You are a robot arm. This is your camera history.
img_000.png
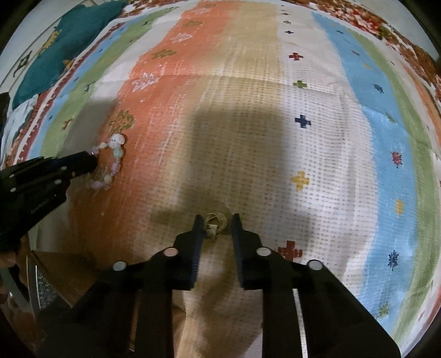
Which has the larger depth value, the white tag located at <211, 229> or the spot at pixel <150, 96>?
The spot at pixel <150, 96>.

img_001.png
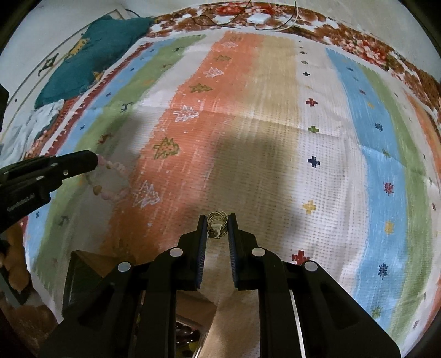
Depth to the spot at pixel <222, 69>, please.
29.3cm.

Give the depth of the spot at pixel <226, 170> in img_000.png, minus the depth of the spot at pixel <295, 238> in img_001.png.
-2.2cm.

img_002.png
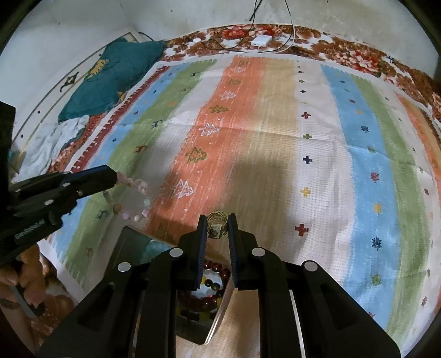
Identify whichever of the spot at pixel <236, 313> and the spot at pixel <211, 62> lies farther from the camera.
The spot at pixel <211, 62>.

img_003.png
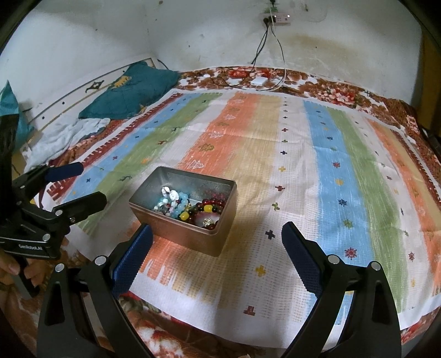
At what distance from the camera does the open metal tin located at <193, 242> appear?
21.6cm.

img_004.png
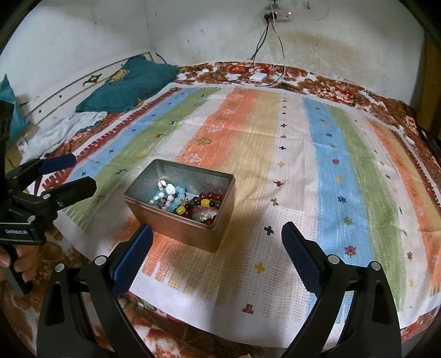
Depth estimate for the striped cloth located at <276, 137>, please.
41.2cm.

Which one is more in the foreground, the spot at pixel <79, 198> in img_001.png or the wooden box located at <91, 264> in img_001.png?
The wooden box located at <91, 264> in img_001.png.

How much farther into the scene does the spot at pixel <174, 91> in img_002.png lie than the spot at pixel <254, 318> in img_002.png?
30.2cm.

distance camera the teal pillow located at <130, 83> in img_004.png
69.2cm.

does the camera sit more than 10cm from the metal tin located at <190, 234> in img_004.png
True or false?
True.

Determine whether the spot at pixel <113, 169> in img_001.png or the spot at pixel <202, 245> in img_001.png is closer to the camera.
The spot at pixel <202, 245> in img_001.png.

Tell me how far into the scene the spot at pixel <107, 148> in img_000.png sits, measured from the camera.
15.4cm.

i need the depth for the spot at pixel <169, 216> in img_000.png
12.8cm.

